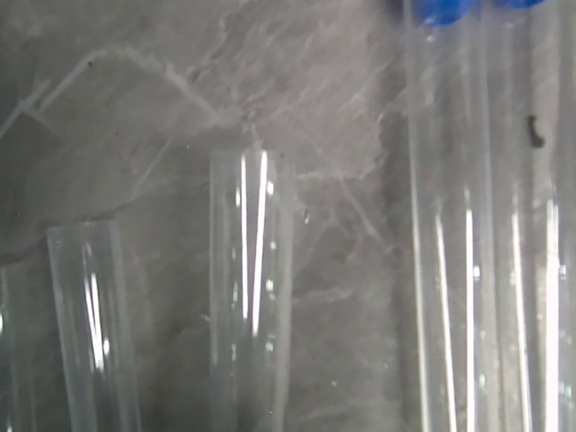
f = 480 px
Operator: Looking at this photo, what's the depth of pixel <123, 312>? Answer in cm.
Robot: 11.2 cm.
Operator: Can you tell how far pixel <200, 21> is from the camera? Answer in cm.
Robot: 10.9 cm.
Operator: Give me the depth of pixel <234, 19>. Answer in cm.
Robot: 10.9 cm.
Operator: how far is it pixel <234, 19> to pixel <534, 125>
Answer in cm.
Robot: 6.9 cm.
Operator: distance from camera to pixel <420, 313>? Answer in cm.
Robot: 10.7 cm.
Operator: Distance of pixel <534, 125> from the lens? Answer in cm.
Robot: 10.4 cm.
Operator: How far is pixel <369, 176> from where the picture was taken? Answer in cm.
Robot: 10.7 cm.
